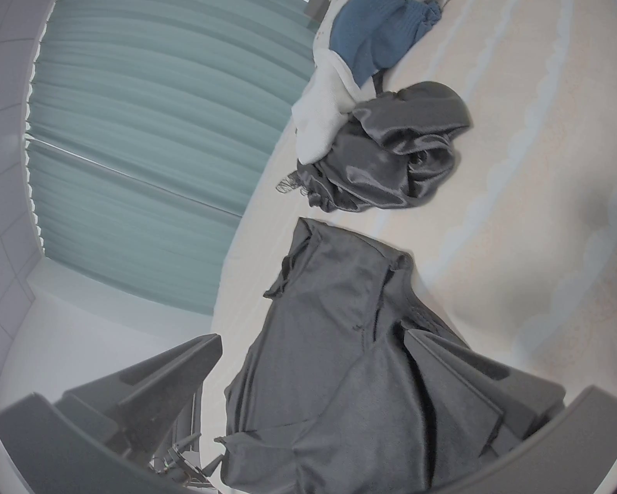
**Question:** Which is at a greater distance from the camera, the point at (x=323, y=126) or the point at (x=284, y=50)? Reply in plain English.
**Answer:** The point at (x=284, y=50) is the farther one.

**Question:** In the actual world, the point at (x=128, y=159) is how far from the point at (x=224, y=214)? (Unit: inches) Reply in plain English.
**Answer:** They're about 37 inches apart.

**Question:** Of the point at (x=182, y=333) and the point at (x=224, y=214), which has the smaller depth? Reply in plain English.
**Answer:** The point at (x=224, y=214) is in front.

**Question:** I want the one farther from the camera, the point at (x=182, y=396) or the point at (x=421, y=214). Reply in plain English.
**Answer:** the point at (x=421, y=214)

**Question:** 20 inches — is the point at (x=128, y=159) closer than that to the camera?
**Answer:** No

